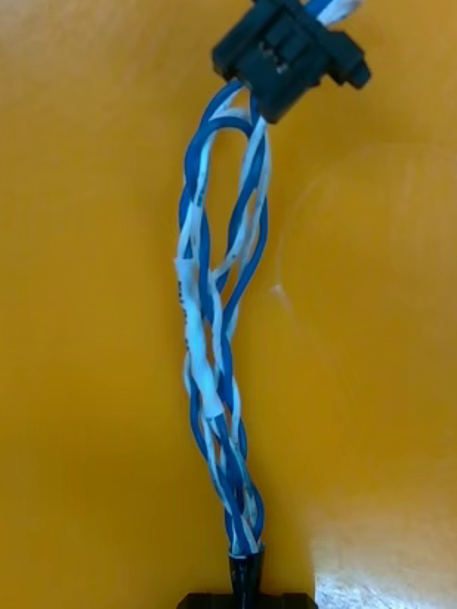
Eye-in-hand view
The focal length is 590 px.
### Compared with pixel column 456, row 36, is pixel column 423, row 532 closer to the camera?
nope

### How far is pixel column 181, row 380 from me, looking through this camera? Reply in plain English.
It's 3.4 in away.

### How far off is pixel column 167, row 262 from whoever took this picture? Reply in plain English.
Estimated at 3.2 in.

